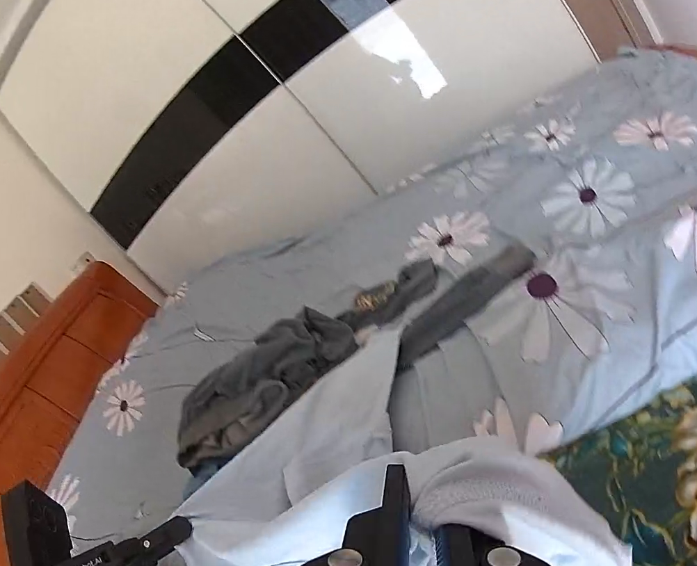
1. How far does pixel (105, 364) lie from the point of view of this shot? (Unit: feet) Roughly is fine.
Close to 4 feet.
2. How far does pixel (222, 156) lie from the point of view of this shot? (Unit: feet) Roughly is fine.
Close to 5 feet.
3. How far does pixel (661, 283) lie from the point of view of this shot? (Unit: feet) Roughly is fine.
Close to 1 foot.
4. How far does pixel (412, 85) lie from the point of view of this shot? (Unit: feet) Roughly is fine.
Close to 4 feet.
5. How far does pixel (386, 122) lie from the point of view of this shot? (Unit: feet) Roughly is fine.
Close to 5 feet.
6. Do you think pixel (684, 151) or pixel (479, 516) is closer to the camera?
Pixel (479, 516) is closer.
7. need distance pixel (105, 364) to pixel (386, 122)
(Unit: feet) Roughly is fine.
Approximately 4 feet.
